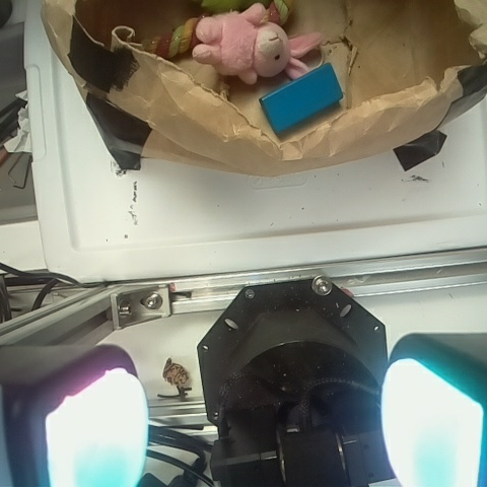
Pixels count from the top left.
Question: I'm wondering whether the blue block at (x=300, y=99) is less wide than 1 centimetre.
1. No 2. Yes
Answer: 1. No

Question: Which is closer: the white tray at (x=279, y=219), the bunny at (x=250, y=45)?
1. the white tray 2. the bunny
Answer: 2. the bunny

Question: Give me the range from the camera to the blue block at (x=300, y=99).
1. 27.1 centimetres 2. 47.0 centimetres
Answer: 1. 27.1 centimetres

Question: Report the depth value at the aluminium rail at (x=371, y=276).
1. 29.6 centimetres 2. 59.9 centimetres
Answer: 1. 29.6 centimetres

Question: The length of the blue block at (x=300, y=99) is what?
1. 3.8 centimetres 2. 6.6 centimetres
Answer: 2. 6.6 centimetres

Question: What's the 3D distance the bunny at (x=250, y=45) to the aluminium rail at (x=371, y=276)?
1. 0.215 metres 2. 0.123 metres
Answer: 1. 0.215 metres

